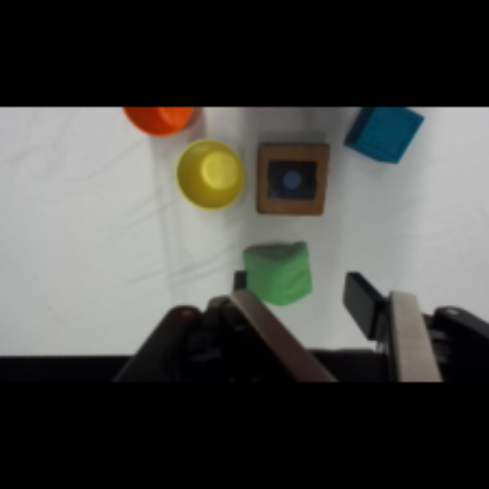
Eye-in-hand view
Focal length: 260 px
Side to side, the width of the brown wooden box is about 0.085 m.
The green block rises 0.041 m from the tabletop.
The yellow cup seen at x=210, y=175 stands 0.068 m high.
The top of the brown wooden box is 0.041 m above the tabletop.
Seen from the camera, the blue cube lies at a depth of 0.299 m.
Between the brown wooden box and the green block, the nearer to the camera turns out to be the brown wooden box.
